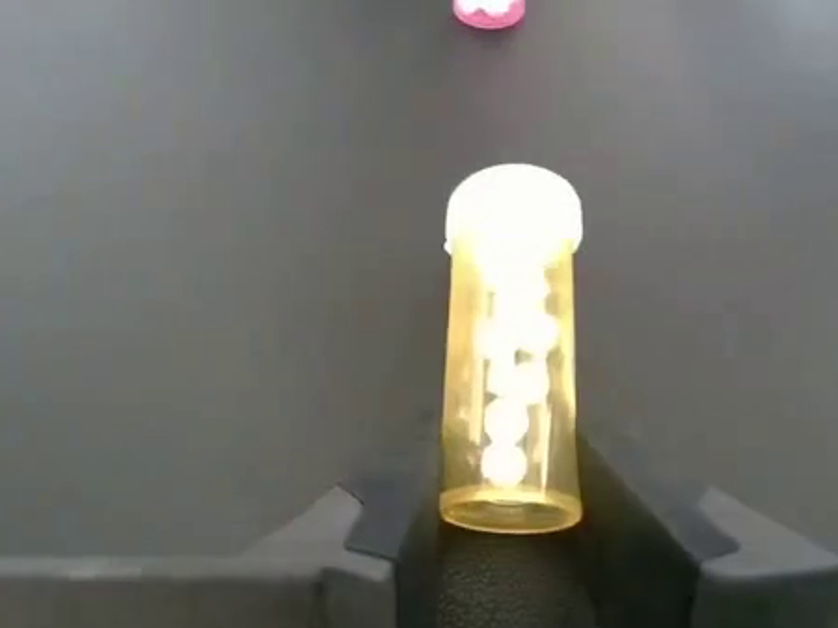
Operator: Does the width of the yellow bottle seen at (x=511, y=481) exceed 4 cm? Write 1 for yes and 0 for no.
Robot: 0
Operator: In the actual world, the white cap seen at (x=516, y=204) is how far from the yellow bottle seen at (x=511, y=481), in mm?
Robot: ~52 mm
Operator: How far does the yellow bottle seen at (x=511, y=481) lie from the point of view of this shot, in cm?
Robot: ~9.0 cm
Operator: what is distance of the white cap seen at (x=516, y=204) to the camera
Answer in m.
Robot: ~0.113 m
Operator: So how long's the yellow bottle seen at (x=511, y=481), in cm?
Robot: ~6.8 cm
